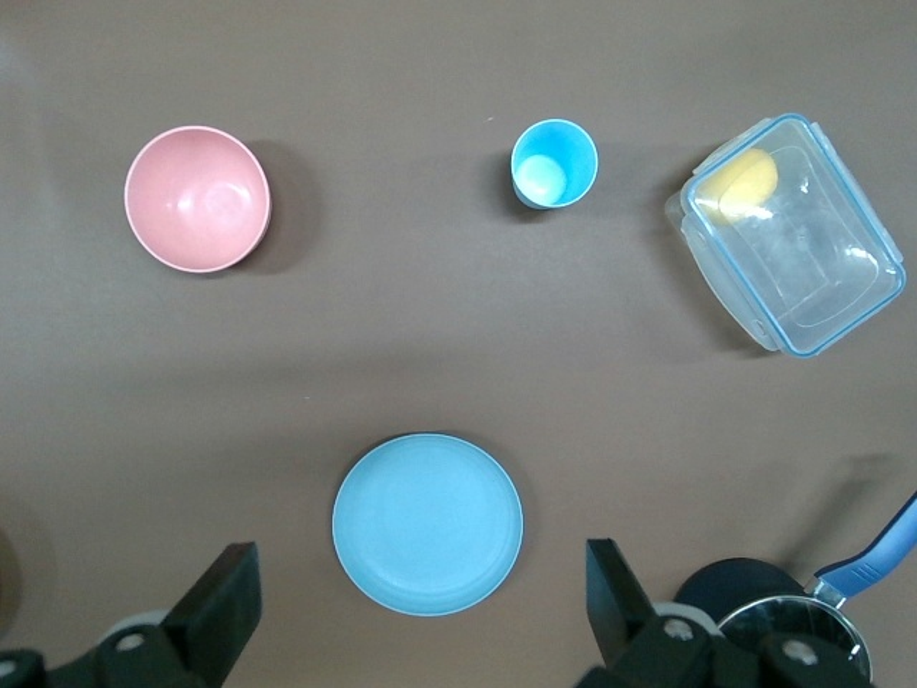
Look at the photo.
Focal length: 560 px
[request] Tell me the width of the blue plate seen at x=427, y=509 in the real world. Measure in cm.
[reply] 20.3 centimetres.
[request] Please give distance of the blue plate seen at x=427, y=509 from the pink plate seen at x=195, y=189. Measure in cm.
[reply] 41.0 centimetres.
[request] Does the width of the pink plate seen at x=195, y=189 exceed 21 centimetres?
[reply] No.
